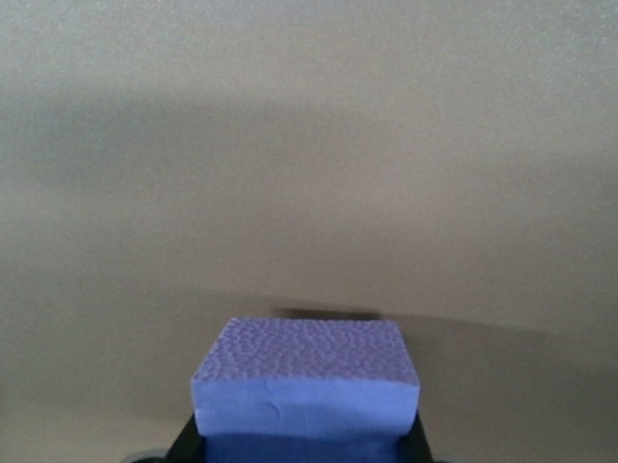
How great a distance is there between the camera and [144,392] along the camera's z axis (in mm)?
224

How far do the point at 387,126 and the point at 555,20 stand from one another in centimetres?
6.2

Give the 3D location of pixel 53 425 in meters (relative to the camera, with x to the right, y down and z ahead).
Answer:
(-0.116, 0.089, 0.237)

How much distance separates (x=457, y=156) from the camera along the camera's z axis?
17.5 cm

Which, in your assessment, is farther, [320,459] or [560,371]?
[560,371]

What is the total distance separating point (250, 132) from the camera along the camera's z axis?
0.185 m

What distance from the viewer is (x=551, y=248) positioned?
178mm

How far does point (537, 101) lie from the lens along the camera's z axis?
0.543 feet

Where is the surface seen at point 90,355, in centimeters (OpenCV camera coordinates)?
(-9.3, 5.3, 22.3)

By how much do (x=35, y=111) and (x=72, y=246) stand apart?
0.053m

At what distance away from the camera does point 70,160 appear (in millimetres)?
199

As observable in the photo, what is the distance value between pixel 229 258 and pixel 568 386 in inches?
5.52

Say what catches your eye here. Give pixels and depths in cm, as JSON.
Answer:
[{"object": "purple block", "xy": [305, 402], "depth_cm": 13.1}]

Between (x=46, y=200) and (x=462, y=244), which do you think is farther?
(x=46, y=200)

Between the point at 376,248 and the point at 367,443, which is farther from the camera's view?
the point at 376,248

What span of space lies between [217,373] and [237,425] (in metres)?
0.014

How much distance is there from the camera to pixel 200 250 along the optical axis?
0.658ft

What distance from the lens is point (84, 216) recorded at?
0.205m
